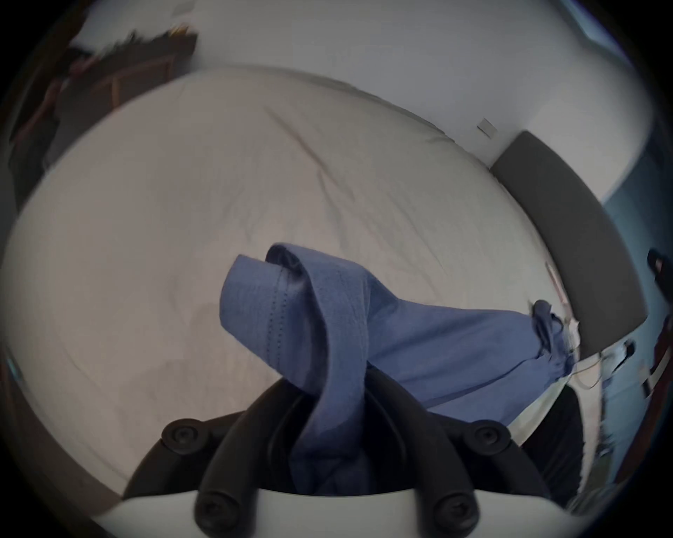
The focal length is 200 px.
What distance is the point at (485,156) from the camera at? 109.9 cm.
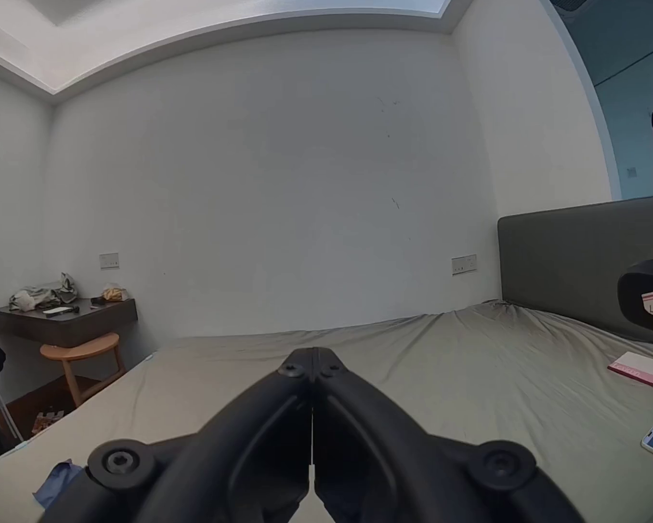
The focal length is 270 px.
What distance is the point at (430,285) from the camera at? 149.5 cm.
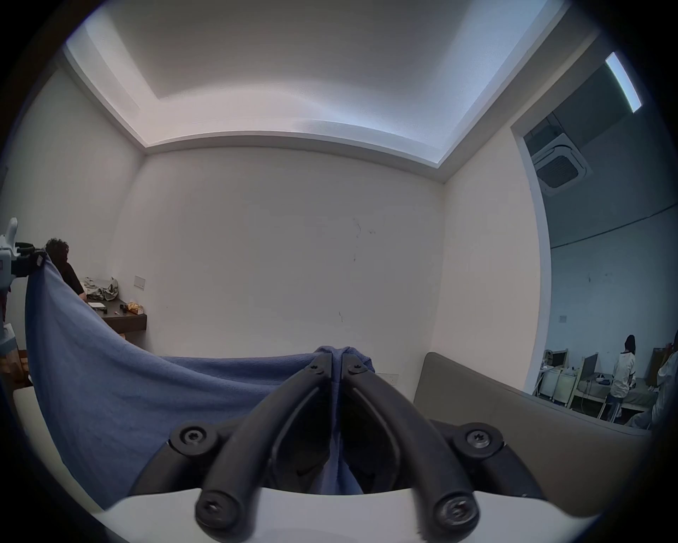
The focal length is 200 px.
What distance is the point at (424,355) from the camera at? 128.2 cm.
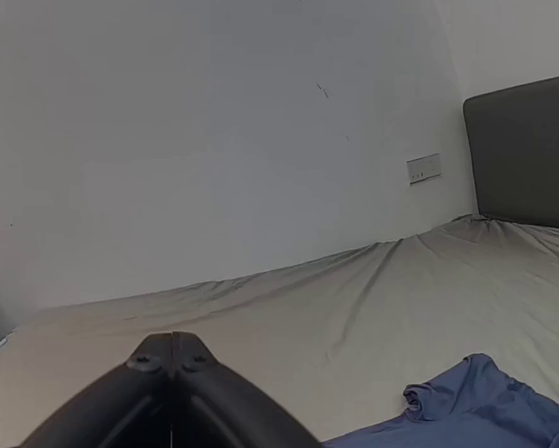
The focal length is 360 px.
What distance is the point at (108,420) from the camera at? 6.5 cm.
